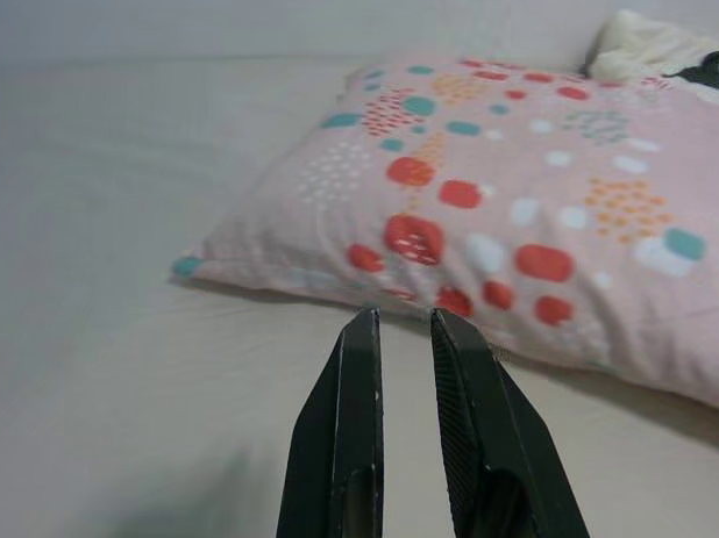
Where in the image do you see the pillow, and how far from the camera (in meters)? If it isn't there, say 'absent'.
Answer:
column 512, row 210, 0.34m
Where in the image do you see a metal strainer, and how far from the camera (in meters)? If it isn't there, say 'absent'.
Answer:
absent
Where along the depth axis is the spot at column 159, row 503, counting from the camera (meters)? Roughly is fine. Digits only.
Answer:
0.34
